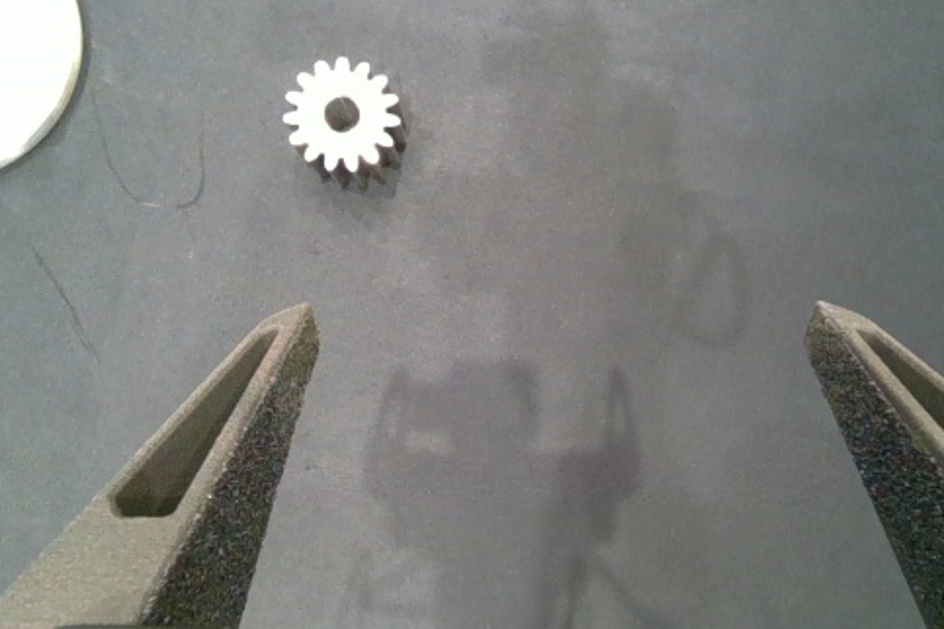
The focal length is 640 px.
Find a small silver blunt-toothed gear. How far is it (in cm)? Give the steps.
Pixel: (348, 120)
Edges: (300, 87), (396, 155)
Size in pixels = √((396 - 300)² + (155 - 87)²) = 118 px
Real size ≈ 4.9 cm
Distance from the camera = focal length · real size / size in pixels = 640 · 4.9 / 118 = 26.6 cm
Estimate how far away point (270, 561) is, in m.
0.302
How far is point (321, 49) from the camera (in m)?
0.304
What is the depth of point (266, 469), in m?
0.101
